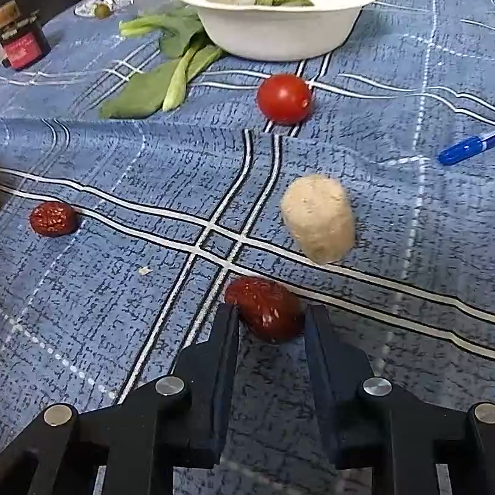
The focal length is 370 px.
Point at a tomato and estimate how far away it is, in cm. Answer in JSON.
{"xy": [284, 97], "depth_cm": 19.4}
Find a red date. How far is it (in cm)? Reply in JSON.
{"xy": [271, 312], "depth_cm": 12.3}
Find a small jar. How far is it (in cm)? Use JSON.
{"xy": [23, 40], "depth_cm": 34.3}
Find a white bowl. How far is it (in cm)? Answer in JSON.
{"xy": [247, 29], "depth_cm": 22.0}
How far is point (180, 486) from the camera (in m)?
0.101
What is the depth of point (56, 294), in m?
0.155
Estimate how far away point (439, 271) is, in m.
0.139
